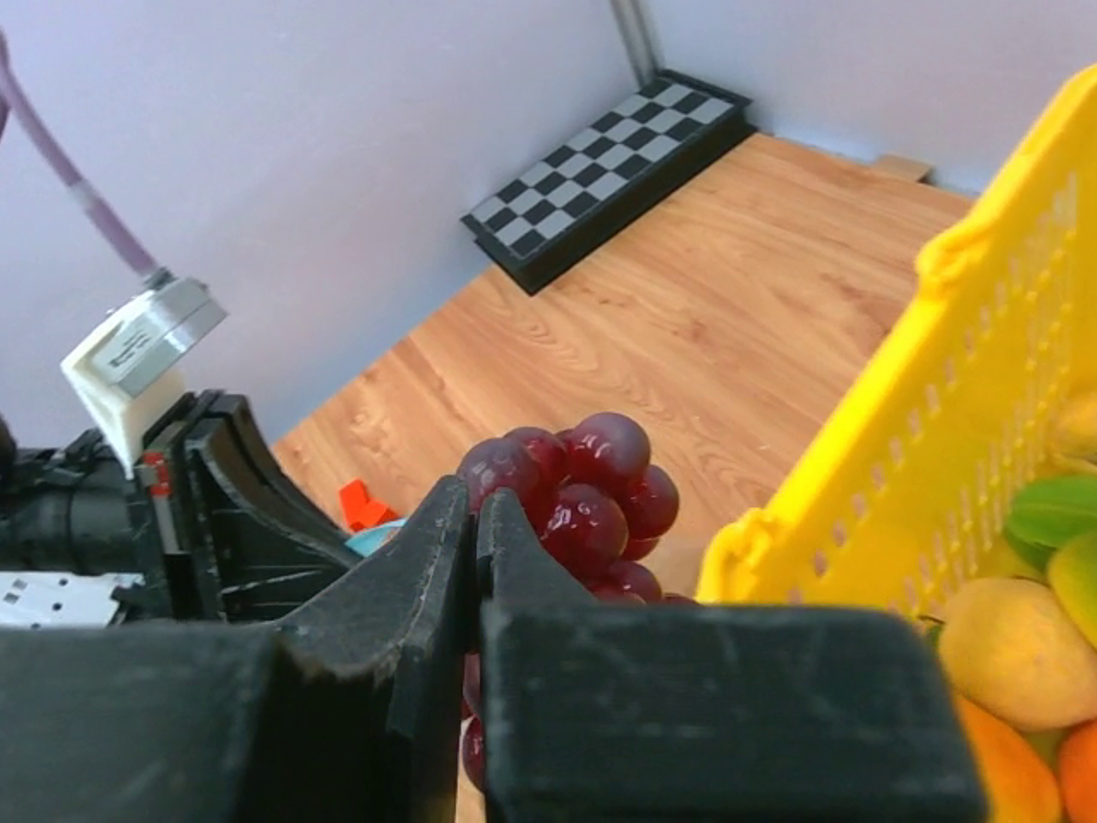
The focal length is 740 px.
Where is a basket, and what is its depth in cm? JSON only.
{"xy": [1077, 283], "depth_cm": 39.7}
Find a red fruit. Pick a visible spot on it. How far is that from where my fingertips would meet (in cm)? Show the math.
Where the fingertips would meet: at (477, 496), depth ≈ 14.9 cm
Red fruit: at (581, 539), depth ≈ 16.2 cm
Ahead = object depth - fingertip depth = 16.2 - 14.9 = 1.3 cm
Right of the fingertips ≈ 2.2 cm
Down from the fingertips ≈ 1.1 cm
Distance = √(ahead² + right² + down²) = √(1.3² + 2.2² + 1.1²) = 2.8 cm
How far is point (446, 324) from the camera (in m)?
0.84
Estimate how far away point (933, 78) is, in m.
0.61
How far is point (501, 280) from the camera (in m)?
0.85
